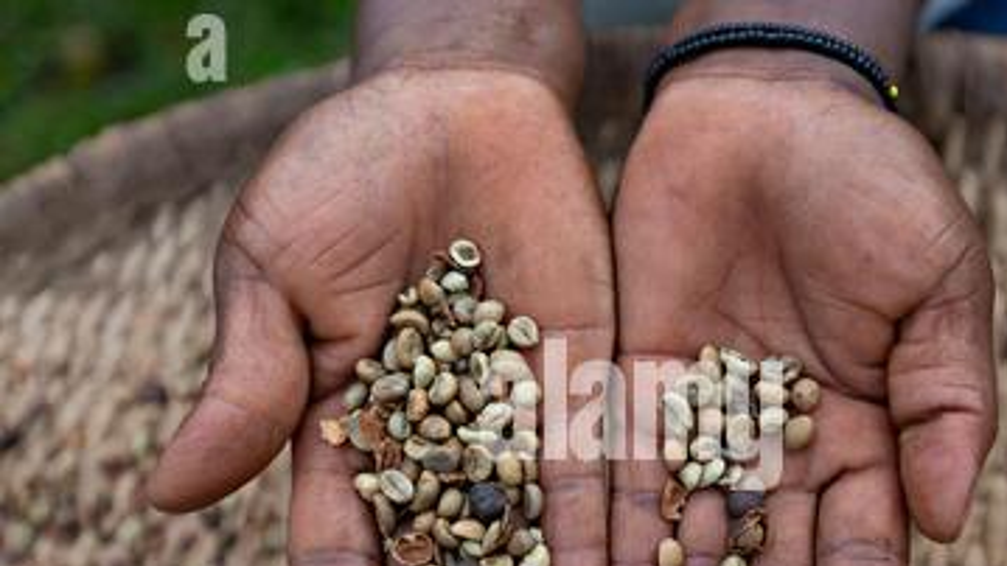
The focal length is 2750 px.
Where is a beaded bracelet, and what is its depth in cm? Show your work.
Location: (772, 43)
Edges: (663, 49), (879, 63)
Size in the image = √((879 − 663)² + (63 − 49)²) = 216 px
True size ≈ 5.8 cm
Depth = focal length × true size ÷ size in the image = 2750 × 5.8 ÷ 216 = 73.8 cm
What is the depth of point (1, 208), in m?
0.828
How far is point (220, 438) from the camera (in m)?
0.661
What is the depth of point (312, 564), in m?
0.680
